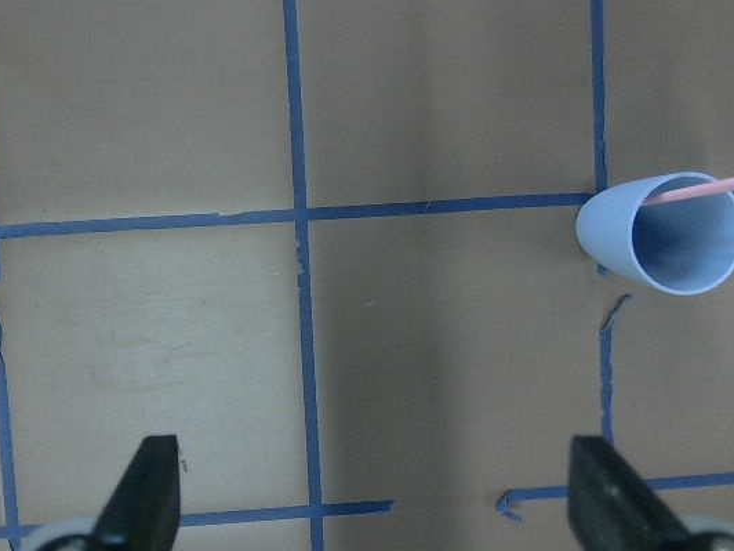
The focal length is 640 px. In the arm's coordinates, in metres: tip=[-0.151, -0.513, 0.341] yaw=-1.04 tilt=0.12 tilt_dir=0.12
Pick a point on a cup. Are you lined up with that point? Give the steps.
Cup: at (679, 247)
Going straight down, the gripper lands at: (318, 293)
Gap right in the picture: about 0.261 m
Gap up in the picture: about 0.031 m
Picture right, in the arm's axes = (cos(yaw), sin(yaw)) = (cos(-1.04), sin(-1.04)) = (0.506, -0.862)
Picture up, in the arm's axes = (-sin(yaw), cos(yaw)) = (0.862, 0.506)
Move = gap right * picture right + gap up * picture up = 0.261 * (0.506, -0.862) + 0.031 * (0.862, 0.506) = (0.159, -0.209) m
Goal = tip + move = (-0.151, -0.513) + (0.159, -0.209) = (0.008, -0.722) m
Distance to move = sqrt(0.159^2 + (-0.209)^2) = 0.263 m
Lined up (within 0.02 m)? 0.263 >= 0.02, so no
